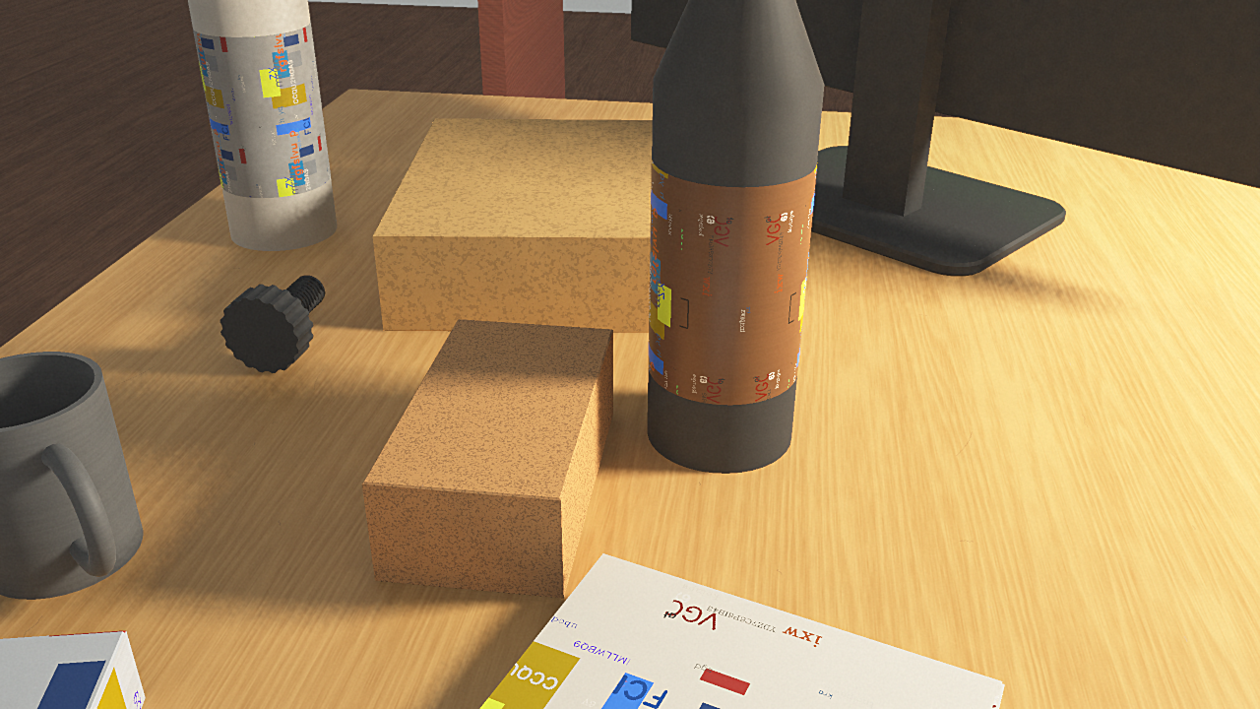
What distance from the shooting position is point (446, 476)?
0.454 m

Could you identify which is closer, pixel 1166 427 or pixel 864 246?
pixel 1166 427

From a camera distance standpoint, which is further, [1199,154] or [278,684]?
[1199,154]

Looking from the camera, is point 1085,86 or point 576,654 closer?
point 576,654

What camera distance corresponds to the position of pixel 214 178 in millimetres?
2999

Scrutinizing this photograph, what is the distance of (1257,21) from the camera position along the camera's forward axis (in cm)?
63.8

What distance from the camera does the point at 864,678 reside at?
1.314 feet

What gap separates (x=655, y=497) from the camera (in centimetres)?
53.0

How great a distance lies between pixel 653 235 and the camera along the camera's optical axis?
0.517m

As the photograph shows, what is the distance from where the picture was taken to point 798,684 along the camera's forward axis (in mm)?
398

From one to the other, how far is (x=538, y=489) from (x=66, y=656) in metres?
0.179

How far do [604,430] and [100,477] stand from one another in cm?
23.3

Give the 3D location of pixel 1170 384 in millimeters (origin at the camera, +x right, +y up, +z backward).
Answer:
(308, -17, -628)

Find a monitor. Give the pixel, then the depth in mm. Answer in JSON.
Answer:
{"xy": [1018, 80], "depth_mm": 752}

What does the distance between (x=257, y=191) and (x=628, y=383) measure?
319 millimetres

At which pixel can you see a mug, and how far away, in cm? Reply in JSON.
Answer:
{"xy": [52, 456], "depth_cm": 42.9}

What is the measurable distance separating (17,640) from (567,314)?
1.166 feet

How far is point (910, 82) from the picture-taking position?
780mm

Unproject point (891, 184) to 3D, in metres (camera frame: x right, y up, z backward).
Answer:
(0.195, 0.126, -0.821)
